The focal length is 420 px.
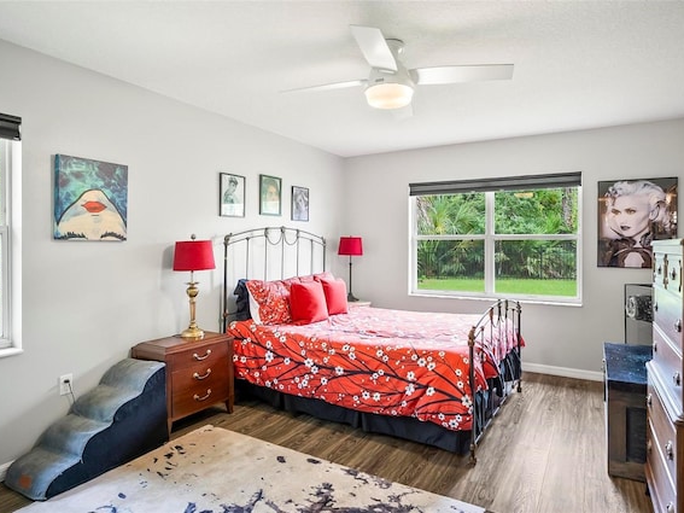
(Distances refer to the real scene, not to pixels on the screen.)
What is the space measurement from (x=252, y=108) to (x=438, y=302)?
3098mm

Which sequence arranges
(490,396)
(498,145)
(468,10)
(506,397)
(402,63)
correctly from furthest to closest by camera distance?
(498,145), (506,397), (490,396), (402,63), (468,10)

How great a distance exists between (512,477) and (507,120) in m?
3.09

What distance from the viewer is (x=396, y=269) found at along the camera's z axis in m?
5.48

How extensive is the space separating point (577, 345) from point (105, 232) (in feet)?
14.9

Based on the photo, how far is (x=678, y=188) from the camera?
153 inches

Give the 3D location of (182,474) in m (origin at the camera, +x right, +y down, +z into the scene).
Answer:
(-0.96, 1.32, 2.54)

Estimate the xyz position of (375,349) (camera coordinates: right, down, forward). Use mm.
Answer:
(246, 673, 3025)

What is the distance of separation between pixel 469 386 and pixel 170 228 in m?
2.66

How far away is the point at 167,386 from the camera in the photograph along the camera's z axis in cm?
300

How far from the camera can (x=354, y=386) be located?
308cm

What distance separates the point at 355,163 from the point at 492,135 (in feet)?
6.28

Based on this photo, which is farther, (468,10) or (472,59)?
(472,59)

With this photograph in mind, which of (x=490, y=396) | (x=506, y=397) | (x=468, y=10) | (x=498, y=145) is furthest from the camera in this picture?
(x=498, y=145)

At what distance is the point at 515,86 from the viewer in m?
3.15

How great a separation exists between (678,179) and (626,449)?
2.82 metres

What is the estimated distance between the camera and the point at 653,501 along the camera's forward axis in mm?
2061

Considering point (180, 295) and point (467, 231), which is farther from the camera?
point (467, 231)

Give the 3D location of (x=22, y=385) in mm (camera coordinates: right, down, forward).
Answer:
(-1979, 799, 2628)

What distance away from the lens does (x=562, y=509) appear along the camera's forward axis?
220cm

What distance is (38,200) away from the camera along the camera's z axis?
2723 mm

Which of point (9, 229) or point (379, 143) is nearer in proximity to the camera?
point (9, 229)

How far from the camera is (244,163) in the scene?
426cm
